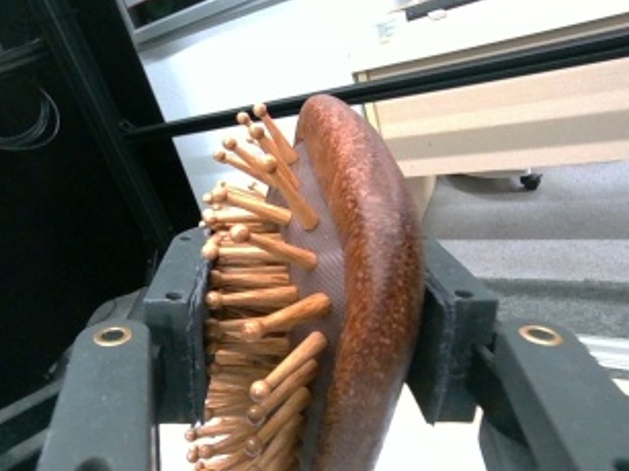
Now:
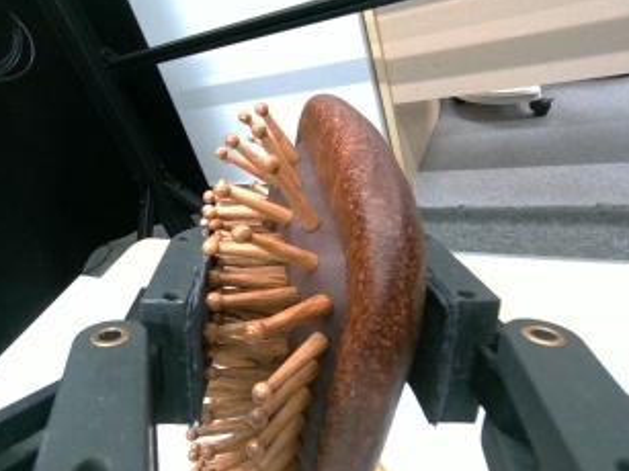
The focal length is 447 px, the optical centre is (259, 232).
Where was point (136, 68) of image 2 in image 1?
[152, 140]
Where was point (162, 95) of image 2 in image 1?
[175, 164]
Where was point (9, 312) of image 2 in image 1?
[14, 367]
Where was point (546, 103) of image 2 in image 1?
[535, 178]
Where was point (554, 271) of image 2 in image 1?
hidden
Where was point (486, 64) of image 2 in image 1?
[476, 147]
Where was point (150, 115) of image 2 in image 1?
[162, 181]
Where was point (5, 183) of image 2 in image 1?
[21, 242]
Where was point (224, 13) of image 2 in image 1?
[235, 92]
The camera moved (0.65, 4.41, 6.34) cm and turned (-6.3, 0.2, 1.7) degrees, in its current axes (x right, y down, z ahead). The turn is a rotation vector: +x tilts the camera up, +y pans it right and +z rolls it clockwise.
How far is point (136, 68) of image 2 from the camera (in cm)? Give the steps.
In image 1: (152, 140)
Lens distortion: small
Without the rotation = (152, 140) rotated by (6.3, -0.2, -1.7) degrees = (144, 91)
Shift in y = 91 - 68 = 23 px
Pixels from centre = 91 - 232 = -141 px
Depth = (focal length × move down - pixels from centre × move ahead) / shift = (447 × 4.41 - (-141) × 6.34) / 23 = (1971.27 - (-893.94)) / 23 = 2865.21 / 23 = 124.6 cm
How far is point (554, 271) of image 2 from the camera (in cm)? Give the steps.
In image 1: hidden, so can't triangulate
Depth ≈ 33.9 cm
